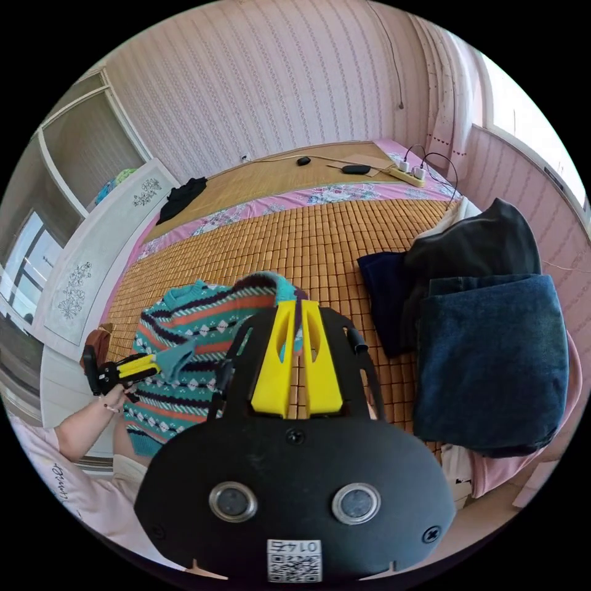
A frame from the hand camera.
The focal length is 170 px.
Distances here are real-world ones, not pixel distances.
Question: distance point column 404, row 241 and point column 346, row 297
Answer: 26.6 cm

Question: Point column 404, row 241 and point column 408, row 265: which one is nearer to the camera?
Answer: point column 408, row 265

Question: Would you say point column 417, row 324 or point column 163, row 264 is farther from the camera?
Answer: point column 163, row 264

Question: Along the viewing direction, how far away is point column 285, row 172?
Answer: 87.3 cm

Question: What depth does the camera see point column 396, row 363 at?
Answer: 30.3 cm

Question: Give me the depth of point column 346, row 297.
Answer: 39.9 cm

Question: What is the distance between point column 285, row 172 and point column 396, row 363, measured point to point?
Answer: 109.9 cm

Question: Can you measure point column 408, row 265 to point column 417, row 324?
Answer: 13.5 cm

